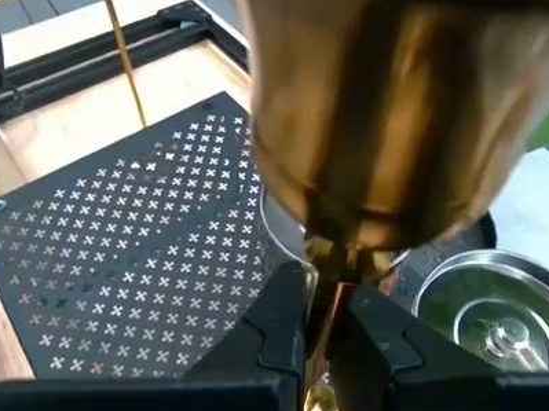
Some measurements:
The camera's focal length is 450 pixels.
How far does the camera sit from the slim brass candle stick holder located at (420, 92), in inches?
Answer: 2.2 in
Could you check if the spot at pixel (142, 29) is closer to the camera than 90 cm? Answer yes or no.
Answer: yes
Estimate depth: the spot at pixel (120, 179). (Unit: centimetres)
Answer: 32.7 cm
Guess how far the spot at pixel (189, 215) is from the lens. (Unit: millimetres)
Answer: 311 mm
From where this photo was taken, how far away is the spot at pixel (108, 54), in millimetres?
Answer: 623 mm
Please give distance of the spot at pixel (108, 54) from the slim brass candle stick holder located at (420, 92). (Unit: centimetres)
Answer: 65.1 cm
